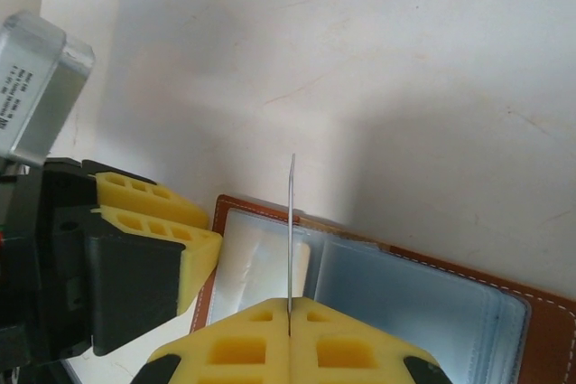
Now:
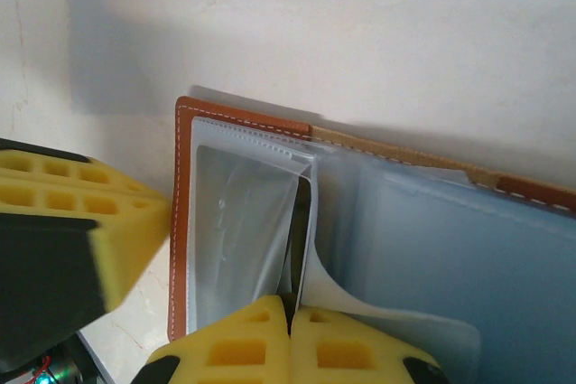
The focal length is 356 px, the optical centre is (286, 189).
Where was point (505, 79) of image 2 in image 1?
[340, 204]
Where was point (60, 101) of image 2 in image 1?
hidden
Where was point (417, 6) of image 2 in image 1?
[309, 169]
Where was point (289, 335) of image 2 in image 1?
on the gripper
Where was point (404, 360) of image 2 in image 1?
on the gripper
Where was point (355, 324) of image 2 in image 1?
on the gripper
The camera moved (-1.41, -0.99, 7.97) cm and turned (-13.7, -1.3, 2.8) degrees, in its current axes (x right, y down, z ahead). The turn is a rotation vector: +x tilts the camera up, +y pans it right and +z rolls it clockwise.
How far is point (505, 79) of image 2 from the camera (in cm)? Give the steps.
Same point in image 1: (340, 204)
Lens distortion: small
Corrected for the turn = (340, 204) rotated by (13.7, 1.3, -2.8) degrees = (348, 115)
Parallax in x = 348 - 505 = -157 px
Pixels from centre = 348 - 286 = 62 px
Depth = (focal length × move right - pixels from centre × move ahead) / parallax = (356 × (-1.41) - 62 × 7.97) / (-157) = (-501.96 - 494.14) / (-157) = -996.1 / (-157) = 6.3 cm
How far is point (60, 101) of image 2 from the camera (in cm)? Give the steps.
Same point in image 1: hidden, so can't triangulate
Depth by eye ≈ 21.8 cm
